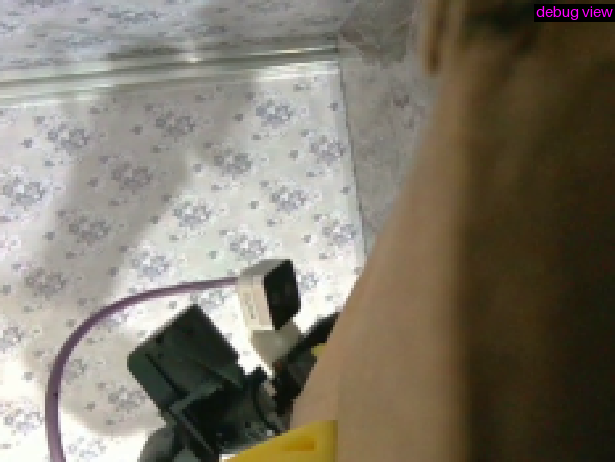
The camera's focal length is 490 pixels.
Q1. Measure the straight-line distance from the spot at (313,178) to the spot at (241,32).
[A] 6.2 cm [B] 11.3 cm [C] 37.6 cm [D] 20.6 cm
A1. [D]

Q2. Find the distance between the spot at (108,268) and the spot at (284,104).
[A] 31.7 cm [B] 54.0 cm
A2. [A]

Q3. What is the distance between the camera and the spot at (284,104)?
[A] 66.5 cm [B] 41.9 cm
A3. [A]

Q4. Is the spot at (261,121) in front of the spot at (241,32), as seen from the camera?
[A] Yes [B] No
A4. [B]

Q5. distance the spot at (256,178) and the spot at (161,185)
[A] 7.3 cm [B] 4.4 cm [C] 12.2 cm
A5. [C]

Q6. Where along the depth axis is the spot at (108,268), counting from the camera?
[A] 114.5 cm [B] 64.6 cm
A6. [B]

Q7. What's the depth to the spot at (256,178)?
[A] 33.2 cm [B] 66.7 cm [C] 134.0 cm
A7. [B]

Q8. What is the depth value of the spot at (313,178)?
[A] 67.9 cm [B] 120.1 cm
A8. [A]

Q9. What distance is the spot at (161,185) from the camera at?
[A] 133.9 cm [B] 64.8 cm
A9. [B]

